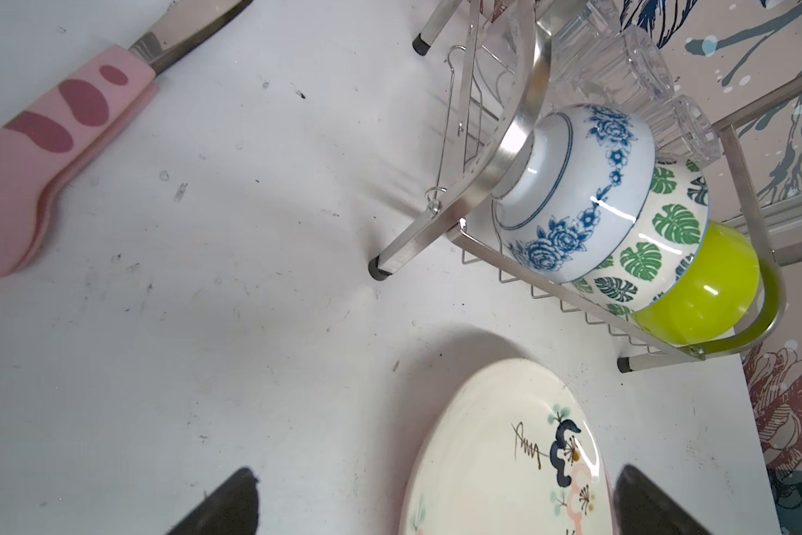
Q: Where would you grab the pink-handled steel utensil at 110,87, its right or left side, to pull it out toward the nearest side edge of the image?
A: left
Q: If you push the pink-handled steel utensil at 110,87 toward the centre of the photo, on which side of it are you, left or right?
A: left
